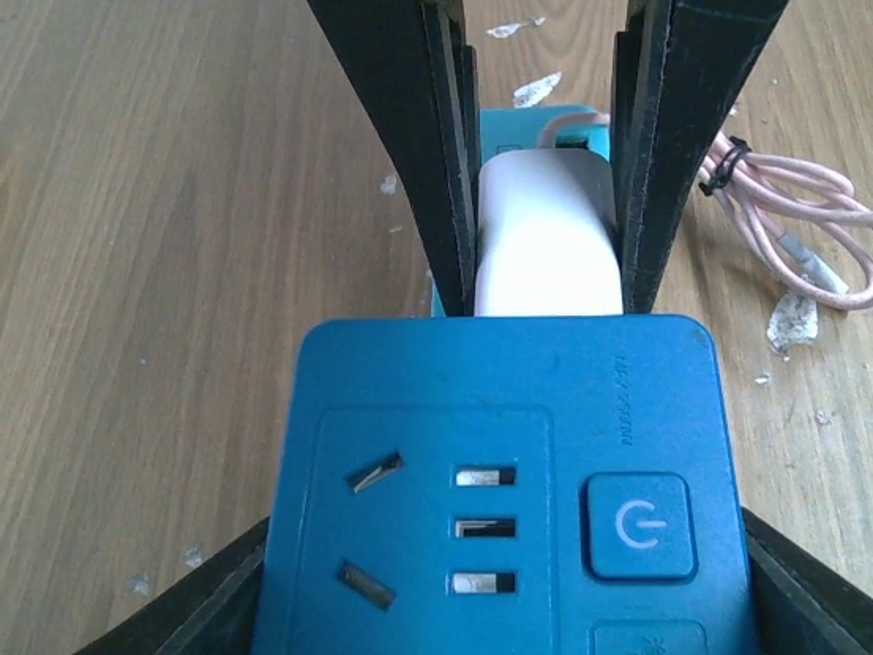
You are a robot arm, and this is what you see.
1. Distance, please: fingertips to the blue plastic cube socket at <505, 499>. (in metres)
0.023
